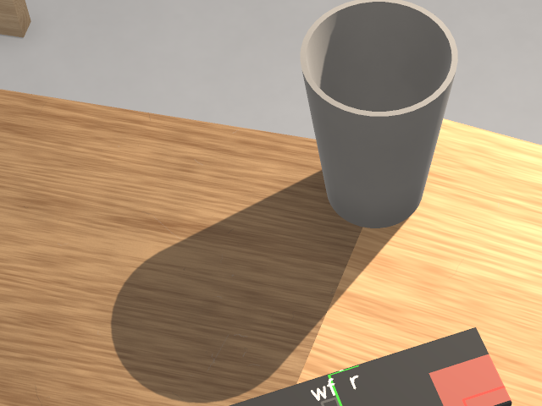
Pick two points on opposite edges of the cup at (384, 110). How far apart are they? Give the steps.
Real span ≈ 7.0 cm
Edges: (314, 125), (448, 98)
Span in pixels = sqrt((448 - 314)^2 + (125 - 98)^2) = 137 px
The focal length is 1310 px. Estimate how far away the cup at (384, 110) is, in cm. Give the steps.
Distance = focal length * real span / span in pixels = 1310 * 7.0 / 137 = 66.9 cm
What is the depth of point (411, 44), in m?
0.688
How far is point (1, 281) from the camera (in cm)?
72.3
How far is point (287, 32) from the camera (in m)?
1.945
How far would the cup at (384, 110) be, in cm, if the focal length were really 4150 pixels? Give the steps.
Distance = focal length * real span / span in pixels = 4150 * 7.0 / 137 = 212.0 cm
